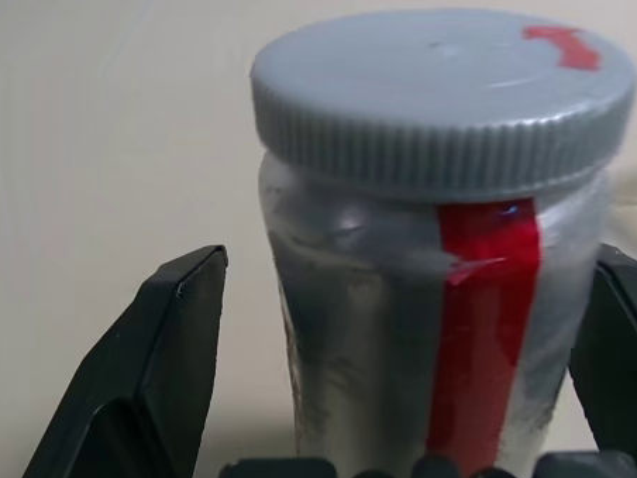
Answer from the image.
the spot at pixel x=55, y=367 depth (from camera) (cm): 17.9
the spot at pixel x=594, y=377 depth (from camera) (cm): 9.7
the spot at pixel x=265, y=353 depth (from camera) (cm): 18.1
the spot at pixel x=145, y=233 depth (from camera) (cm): 23.5
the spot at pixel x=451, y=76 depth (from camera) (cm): 6.2
